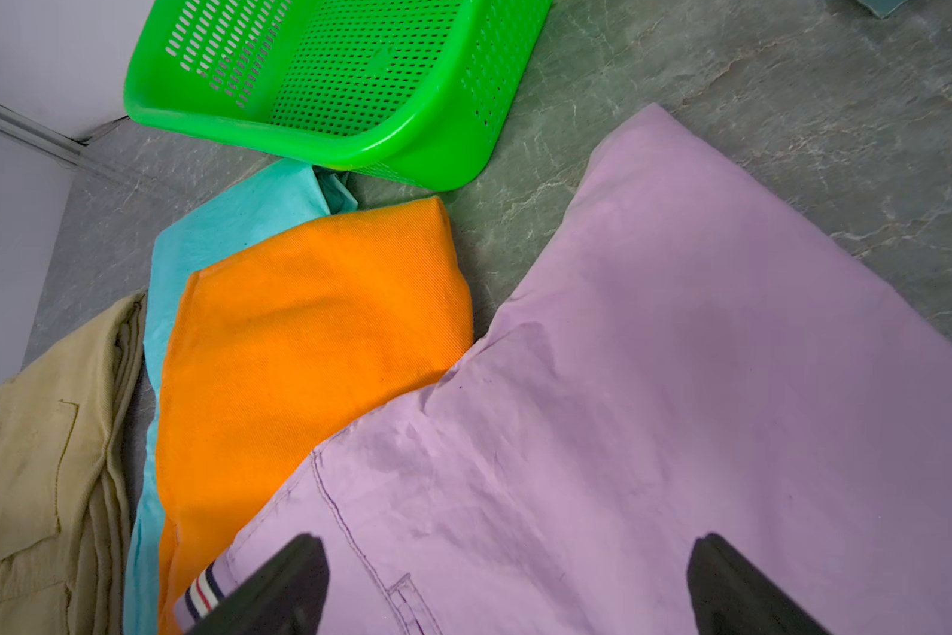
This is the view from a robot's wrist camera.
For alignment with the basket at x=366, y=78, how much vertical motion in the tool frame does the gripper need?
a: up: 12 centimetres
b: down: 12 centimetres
a
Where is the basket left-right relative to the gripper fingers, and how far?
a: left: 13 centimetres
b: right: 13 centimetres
a
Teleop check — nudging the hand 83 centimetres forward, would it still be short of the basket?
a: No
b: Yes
a
